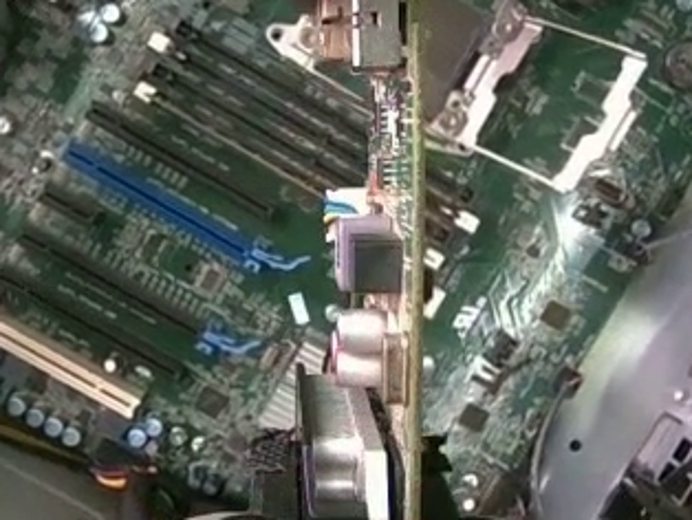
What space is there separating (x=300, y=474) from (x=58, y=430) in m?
0.275

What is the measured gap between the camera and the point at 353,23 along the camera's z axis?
12.4 centimetres

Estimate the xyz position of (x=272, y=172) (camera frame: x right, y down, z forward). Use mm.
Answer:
(-32, -38, 374)

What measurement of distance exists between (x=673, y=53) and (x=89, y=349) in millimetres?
285

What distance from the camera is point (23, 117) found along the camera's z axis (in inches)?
14.35

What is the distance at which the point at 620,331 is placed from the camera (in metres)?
0.411

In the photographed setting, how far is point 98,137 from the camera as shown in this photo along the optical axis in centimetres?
36.7

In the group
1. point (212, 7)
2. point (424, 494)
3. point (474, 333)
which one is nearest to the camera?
point (424, 494)

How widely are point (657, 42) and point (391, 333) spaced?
29.4 cm

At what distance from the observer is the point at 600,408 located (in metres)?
0.419

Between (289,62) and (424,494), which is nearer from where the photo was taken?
(424,494)

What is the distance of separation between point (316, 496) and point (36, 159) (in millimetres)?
287

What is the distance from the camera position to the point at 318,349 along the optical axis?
386 millimetres

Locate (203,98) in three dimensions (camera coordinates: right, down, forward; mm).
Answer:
(-61, -69, 366)

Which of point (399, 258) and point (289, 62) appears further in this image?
point (289, 62)

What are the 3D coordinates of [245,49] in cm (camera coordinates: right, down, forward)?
(-4.3, -9.1, 36.8)

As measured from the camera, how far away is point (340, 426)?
0.449 feet

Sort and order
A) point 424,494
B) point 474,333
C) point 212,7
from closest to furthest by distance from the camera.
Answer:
1. point 424,494
2. point 212,7
3. point 474,333

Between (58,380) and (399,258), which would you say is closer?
(399,258)

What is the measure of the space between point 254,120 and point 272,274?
68mm

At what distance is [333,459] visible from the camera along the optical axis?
0.129 m

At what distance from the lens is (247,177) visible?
0.374m

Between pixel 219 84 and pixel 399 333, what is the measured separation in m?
0.254
